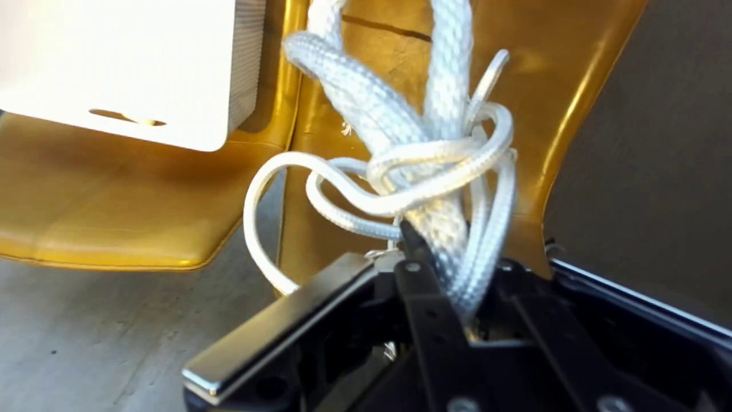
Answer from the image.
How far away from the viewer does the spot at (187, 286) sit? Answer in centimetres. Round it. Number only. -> 119
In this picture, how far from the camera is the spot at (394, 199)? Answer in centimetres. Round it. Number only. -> 15
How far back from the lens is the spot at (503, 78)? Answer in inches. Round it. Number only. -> 25
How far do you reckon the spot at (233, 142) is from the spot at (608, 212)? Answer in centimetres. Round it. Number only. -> 143
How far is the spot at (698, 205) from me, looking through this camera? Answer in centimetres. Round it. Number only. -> 152
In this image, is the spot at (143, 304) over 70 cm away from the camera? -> Yes
